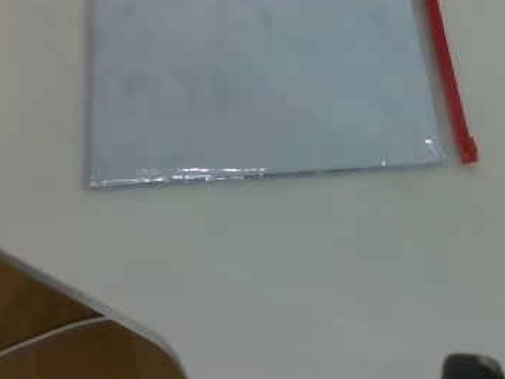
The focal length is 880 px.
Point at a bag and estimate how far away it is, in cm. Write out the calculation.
Location: (246, 7)
Edge pixels: (90, 4), (418, 4)
Apparent size = 418 - 90 = 328 px
Physical size ≈ 22.1 cm
Depth = focal length * physical size / apparent size = 880 * 22.1 / 328 = 59.3 cm
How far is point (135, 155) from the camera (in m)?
0.53
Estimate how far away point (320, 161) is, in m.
0.54
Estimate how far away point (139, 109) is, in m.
0.55
